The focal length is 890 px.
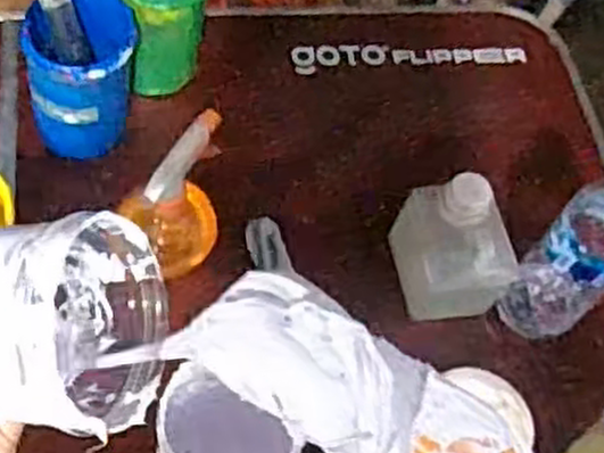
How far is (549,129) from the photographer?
98.5 cm

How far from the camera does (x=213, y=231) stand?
0.791 m

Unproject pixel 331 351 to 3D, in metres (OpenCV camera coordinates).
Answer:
(0.009, 0.045, 0.337)

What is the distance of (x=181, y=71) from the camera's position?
0.861 metres

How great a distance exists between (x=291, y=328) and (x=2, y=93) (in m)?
0.617

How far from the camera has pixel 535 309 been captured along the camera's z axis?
0.835m

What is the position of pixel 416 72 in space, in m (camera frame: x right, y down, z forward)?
(0.118, -0.166, 0.985)

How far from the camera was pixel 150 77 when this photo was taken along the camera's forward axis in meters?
0.853

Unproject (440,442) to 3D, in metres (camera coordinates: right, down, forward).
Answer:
(0.049, 0.079, 0.352)

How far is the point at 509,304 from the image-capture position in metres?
0.835

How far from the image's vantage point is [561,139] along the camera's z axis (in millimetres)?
981

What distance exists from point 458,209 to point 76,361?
15.87 inches

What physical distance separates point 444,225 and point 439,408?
423 mm

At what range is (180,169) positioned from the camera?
69.3 cm

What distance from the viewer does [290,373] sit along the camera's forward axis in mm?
339
